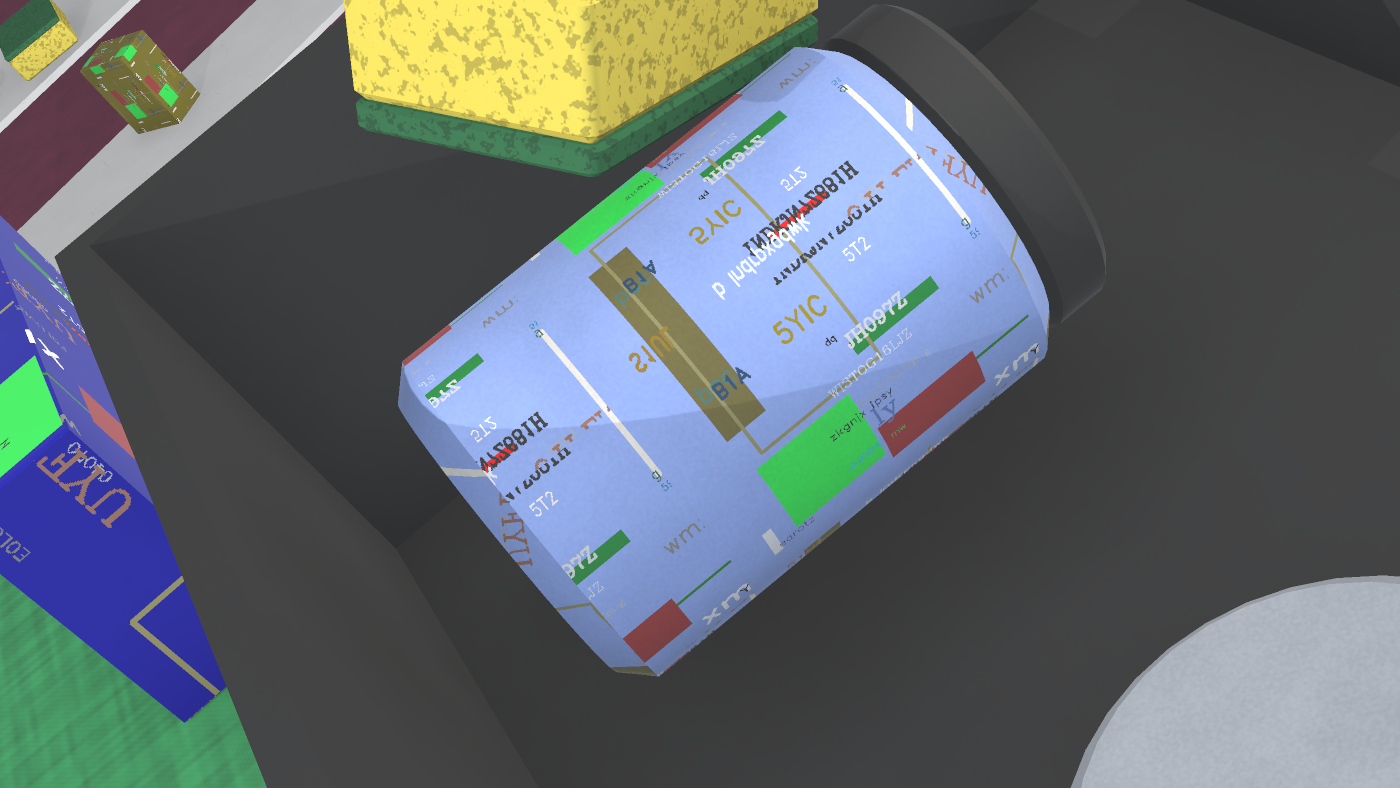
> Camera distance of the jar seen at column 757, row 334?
345 millimeters
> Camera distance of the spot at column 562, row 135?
342 millimeters
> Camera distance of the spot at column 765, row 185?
352 millimeters
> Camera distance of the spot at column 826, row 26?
490 millimeters
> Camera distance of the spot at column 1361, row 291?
386 millimeters
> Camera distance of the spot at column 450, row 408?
350 millimeters
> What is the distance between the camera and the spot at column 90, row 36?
1996 millimeters
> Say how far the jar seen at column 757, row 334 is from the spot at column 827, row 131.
41 millimeters
